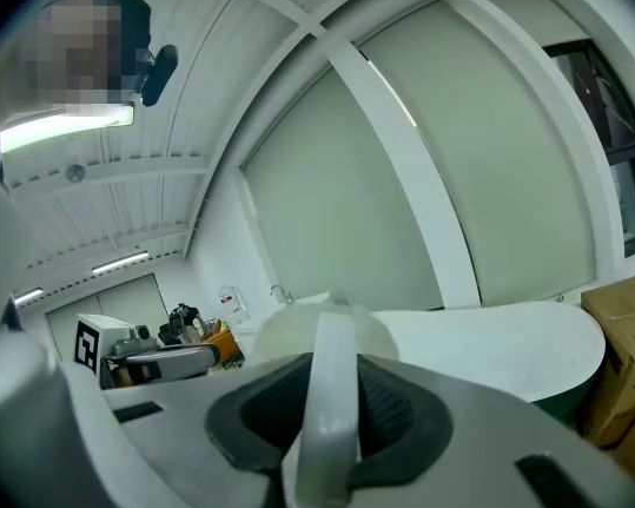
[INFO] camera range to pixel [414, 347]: 87.7 centimeters.
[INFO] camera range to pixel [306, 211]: 150.3 centimeters.
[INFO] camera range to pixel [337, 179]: 125.3 centimeters.
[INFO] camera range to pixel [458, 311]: 71.2 centimeters.
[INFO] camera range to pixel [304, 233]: 157.3 centimeters.
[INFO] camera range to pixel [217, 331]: 298.9 centimeters.
